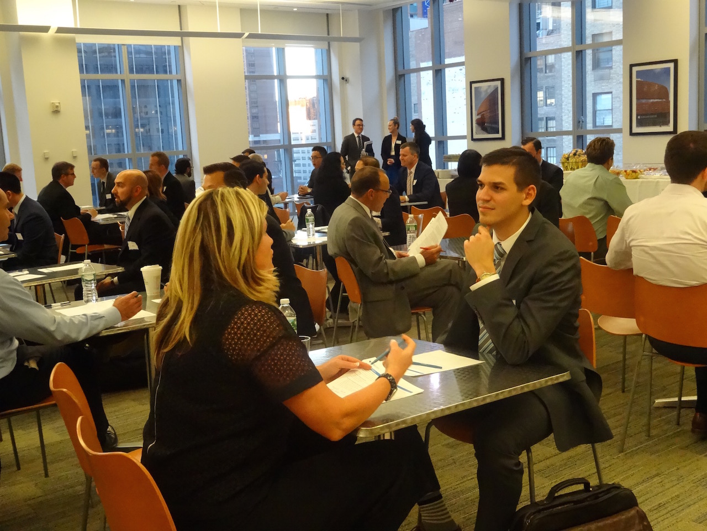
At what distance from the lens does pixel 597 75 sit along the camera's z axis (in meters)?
10.5

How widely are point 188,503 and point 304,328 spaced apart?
2.36m

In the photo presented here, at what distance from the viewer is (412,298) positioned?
4613mm

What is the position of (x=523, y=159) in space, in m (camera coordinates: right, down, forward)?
(0.57, -0.36, 2.45)

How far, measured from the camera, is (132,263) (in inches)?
188

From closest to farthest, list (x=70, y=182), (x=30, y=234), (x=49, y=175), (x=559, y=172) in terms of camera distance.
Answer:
1. (x=30, y=234)
2. (x=559, y=172)
3. (x=70, y=182)
4. (x=49, y=175)

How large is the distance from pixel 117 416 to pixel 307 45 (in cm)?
1047

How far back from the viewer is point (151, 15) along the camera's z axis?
1154 cm

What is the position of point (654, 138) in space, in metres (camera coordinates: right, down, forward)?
(3.87, -1.63, 9.37)

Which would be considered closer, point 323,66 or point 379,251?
point 379,251

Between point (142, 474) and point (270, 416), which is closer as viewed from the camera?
point (142, 474)

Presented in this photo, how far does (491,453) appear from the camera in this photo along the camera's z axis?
2.16 metres

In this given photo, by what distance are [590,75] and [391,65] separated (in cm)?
415

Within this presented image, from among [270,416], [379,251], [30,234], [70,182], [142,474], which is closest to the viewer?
[142,474]

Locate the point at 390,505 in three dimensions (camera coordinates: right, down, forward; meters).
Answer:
(0.10, 0.63, 1.92)

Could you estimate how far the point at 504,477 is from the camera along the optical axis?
213 centimetres

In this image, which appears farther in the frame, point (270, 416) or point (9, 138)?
point (9, 138)

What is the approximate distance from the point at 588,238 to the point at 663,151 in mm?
4171

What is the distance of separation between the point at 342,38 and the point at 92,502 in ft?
33.9

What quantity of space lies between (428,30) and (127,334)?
34.8ft

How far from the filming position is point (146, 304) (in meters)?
3.56

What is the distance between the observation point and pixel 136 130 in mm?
11922

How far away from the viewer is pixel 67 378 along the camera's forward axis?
2174mm
